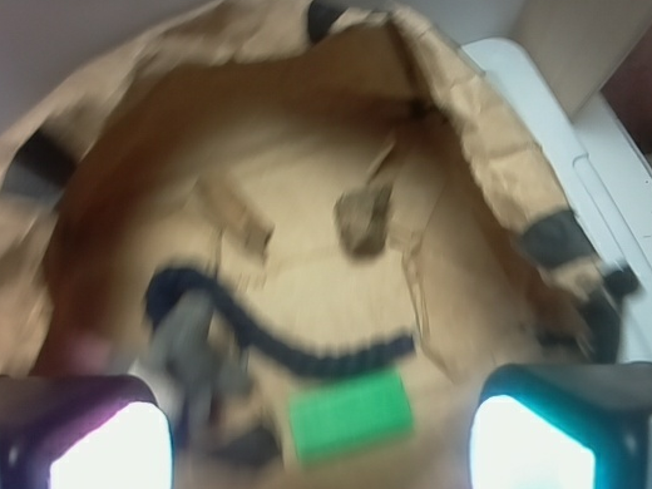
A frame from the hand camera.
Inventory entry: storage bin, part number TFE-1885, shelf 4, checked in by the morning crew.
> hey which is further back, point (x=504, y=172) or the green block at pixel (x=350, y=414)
The green block at pixel (x=350, y=414)
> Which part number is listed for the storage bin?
The storage bin's part number is TFE-1885.
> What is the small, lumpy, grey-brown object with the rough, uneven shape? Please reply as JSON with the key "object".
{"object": "rock"}
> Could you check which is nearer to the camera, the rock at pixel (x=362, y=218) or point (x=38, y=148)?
Point (x=38, y=148)
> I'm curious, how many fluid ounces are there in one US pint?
There are 16 US fluid ounces in one US pint.
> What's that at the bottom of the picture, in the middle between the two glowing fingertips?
A green rectangular block
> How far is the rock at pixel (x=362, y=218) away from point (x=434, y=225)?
0.049 meters
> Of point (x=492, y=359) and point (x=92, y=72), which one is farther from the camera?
Point (x=492, y=359)
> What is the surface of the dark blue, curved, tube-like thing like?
It has a ridged texture, with bands running across it along its length.
